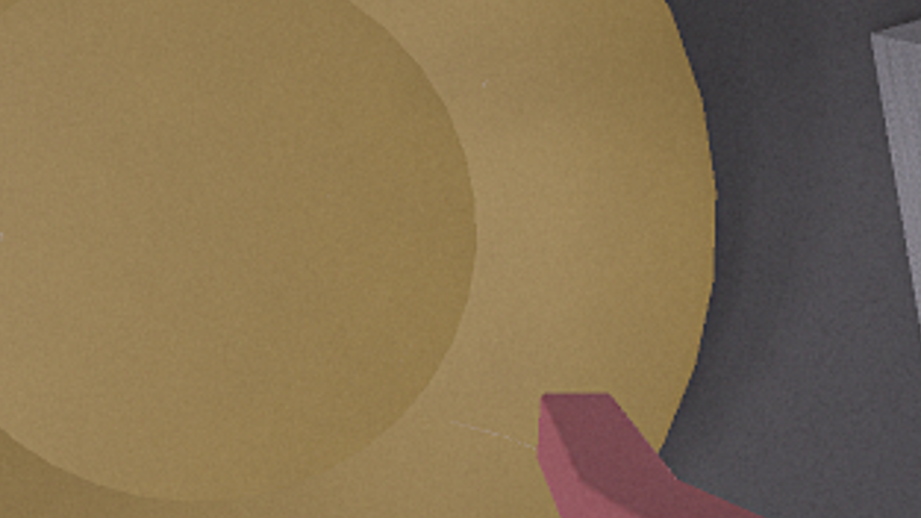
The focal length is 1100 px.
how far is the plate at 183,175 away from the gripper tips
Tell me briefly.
approx 4.6 inches
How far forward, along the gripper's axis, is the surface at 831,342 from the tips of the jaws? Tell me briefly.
Something like 4.6 inches.
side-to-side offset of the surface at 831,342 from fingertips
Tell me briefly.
My estimate is 5.3 inches right.
